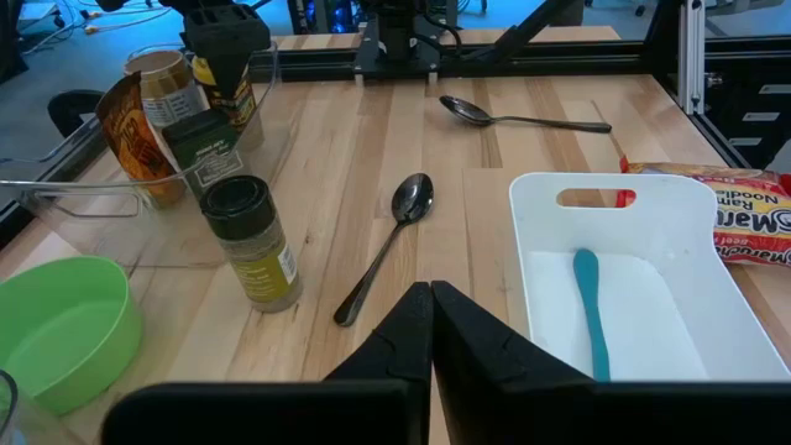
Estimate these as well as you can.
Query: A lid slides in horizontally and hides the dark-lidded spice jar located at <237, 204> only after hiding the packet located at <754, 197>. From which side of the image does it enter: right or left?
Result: right
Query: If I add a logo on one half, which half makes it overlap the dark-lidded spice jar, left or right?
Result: left
